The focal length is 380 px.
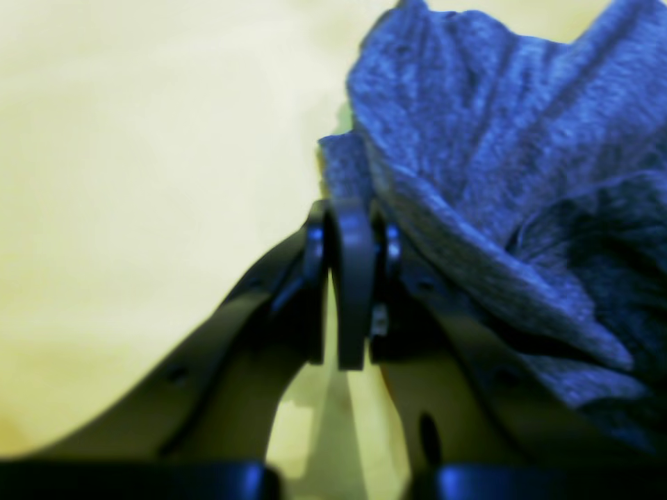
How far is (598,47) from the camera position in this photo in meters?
0.149

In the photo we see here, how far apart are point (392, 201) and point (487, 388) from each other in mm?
70

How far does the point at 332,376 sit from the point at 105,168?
11.9 centimetres

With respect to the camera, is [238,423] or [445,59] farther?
[445,59]

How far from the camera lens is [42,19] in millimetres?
162

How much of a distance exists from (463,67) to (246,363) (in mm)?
118

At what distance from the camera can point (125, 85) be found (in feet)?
0.522

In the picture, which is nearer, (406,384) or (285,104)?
(406,384)

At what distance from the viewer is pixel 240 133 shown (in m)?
0.160

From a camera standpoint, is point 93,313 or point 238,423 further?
point 93,313

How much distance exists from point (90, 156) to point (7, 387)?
0.087 metres

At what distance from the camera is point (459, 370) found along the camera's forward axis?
0.211ft

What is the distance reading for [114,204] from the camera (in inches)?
5.84

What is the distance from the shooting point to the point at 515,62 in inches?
5.38

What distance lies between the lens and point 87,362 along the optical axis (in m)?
0.136

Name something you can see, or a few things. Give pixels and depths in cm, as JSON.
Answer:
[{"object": "T-shirt", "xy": [525, 173], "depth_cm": 13.7}]

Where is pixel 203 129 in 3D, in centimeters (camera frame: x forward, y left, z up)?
(15.9, 5.3, 5.0)

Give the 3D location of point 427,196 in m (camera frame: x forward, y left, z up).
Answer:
(0.110, -0.028, 0.016)
